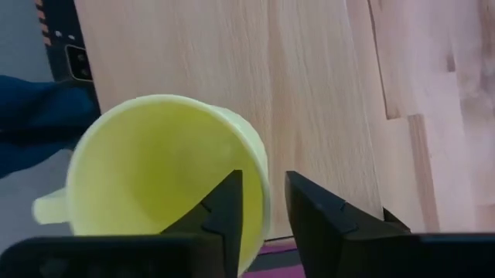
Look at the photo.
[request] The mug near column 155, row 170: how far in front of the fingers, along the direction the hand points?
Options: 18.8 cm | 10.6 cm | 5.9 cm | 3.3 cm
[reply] 3.3 cm
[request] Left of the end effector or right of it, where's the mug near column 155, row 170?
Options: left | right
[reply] left
